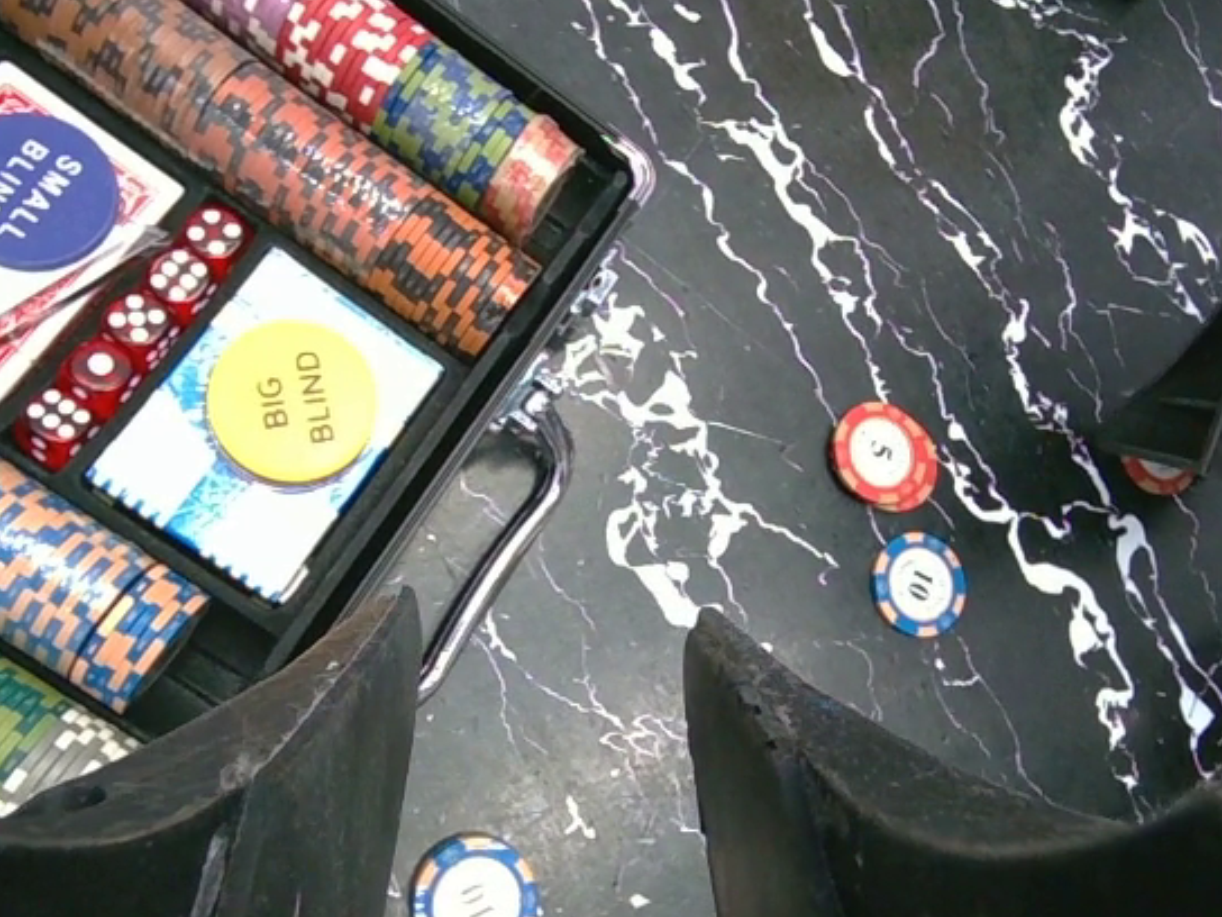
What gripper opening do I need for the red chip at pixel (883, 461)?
Roughly 4.7 centimetres.
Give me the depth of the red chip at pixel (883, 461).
Close to 37.3 centimetres.
